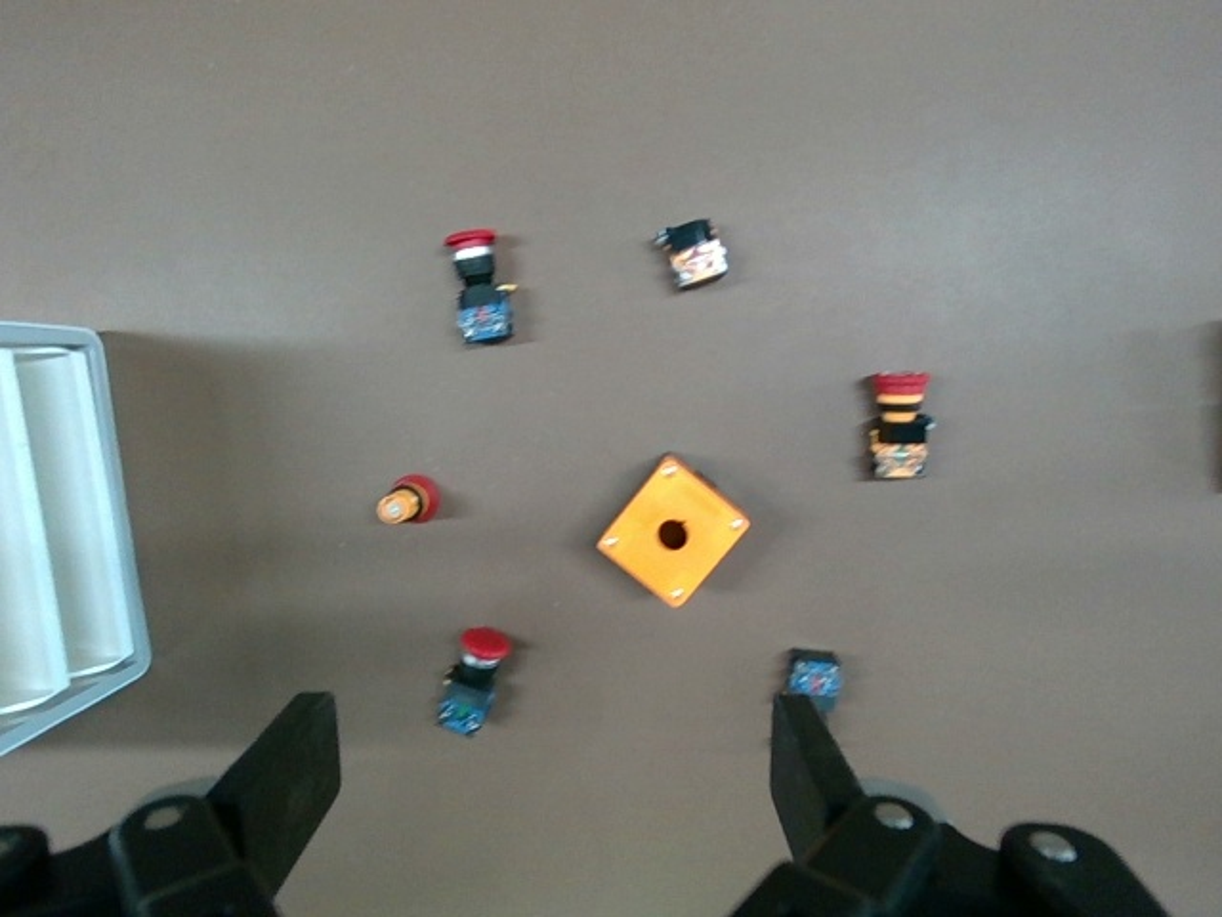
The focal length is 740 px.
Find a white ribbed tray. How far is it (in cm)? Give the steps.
Position in the image: (73, 635)
Opposite edges: (75, 329), (75, 713)
Span in the image = 713 - 329 = 384 px
True span ≈ 28.9 cm
Depth = focal length × true span / span in the image = 740 × 28.9 / 384 = 55.7 cm
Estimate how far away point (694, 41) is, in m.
0.521
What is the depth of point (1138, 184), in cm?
51.0
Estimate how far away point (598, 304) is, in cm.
55.1
